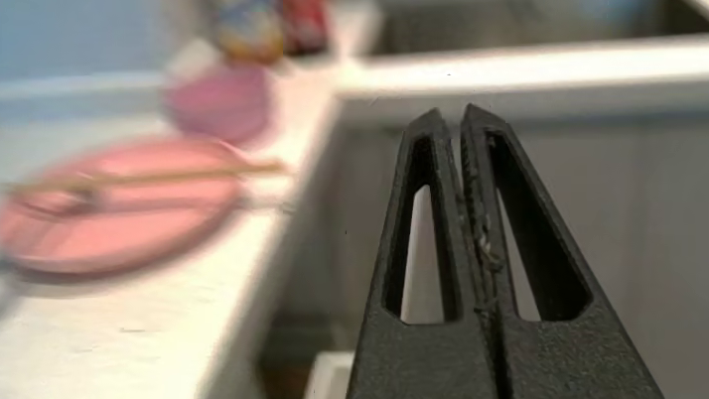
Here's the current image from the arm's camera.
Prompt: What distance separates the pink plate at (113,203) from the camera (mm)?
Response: 558 mm

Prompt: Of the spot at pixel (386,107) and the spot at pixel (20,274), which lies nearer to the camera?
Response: the spot at pixel (20,274)

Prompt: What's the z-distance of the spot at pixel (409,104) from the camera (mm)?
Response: 754 mm

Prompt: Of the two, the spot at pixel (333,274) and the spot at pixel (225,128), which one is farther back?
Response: the spot at pixel (333,274)

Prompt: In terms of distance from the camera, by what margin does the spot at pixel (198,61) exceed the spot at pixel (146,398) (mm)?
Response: 450 mm

